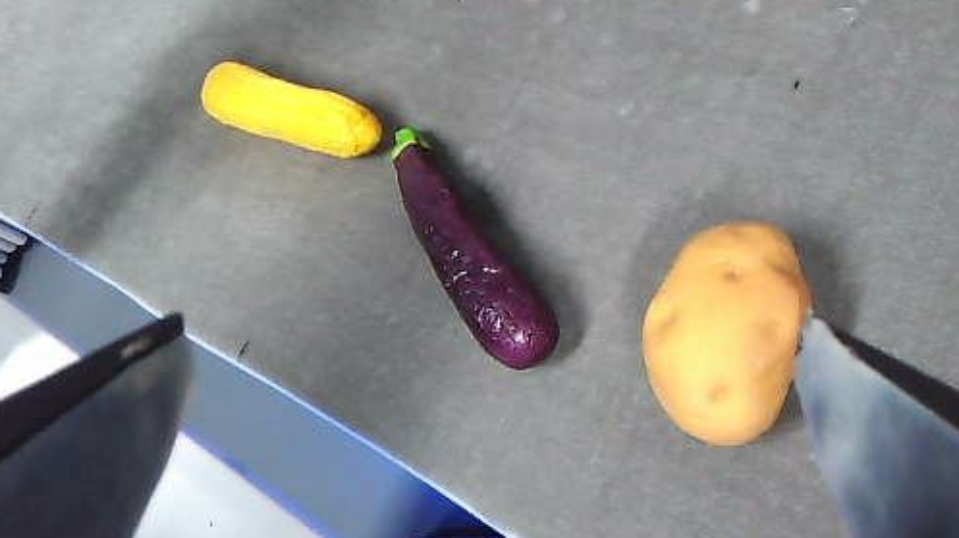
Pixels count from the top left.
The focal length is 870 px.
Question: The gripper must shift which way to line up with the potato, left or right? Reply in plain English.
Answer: Should be right.

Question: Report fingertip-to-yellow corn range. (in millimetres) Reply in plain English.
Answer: 406 mm, roughly.

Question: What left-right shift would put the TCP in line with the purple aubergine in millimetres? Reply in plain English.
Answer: Should be 11 mm to the left.

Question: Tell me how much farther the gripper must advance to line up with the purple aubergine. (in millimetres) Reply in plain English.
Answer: 262 mm or so.

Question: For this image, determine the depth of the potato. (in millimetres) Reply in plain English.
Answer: I'd say 343 mm.

